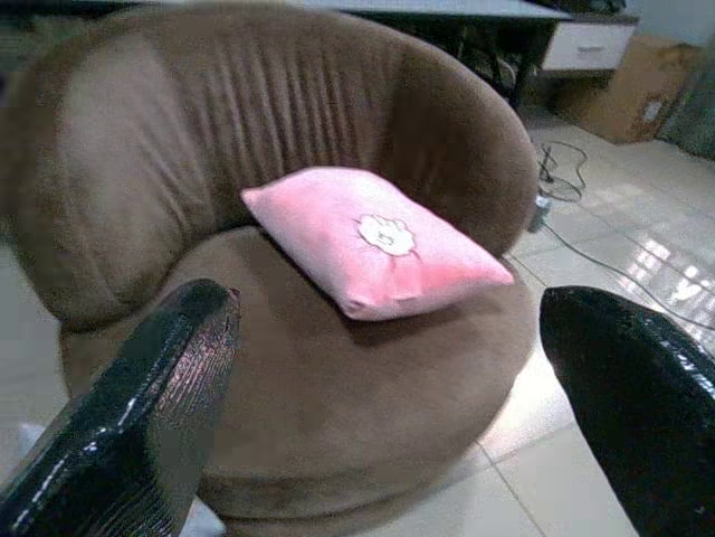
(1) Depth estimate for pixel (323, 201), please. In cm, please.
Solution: ~65.1 centimetres.
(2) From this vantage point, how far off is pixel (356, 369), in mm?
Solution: ~580 millimetres.
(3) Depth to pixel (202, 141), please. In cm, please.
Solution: ~74.0 centimetres.
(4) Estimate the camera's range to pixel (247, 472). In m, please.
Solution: ~0.503 metres.
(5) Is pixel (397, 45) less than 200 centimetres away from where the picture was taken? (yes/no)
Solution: Yes.
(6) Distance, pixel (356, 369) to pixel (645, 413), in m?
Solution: ~0.524 metres.
